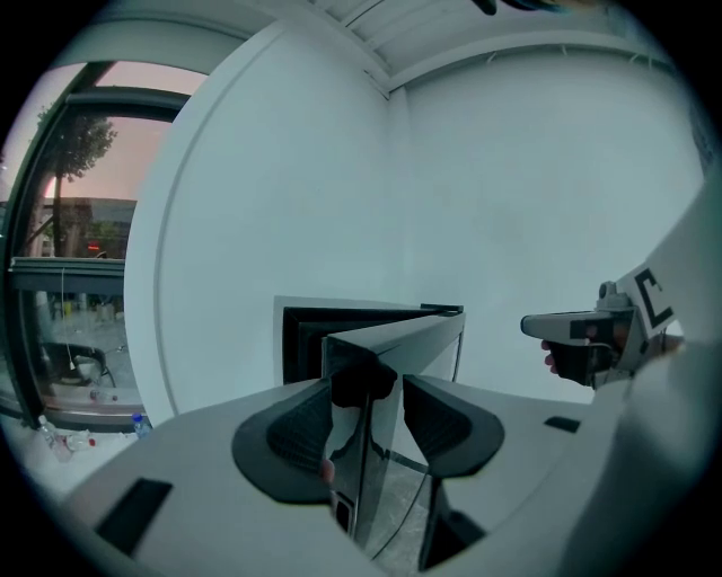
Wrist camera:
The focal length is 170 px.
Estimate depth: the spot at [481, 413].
53 millimetres.
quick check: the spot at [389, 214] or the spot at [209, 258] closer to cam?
The spot at [209, 258].
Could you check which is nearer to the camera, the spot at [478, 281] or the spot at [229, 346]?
The spot at [229, 346].
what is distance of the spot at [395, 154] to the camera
874 millimetres.
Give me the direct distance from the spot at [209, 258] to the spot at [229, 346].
271 millimetres.
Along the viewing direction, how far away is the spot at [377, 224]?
859 millimetres.
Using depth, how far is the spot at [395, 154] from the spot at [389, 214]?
417 millimetres.
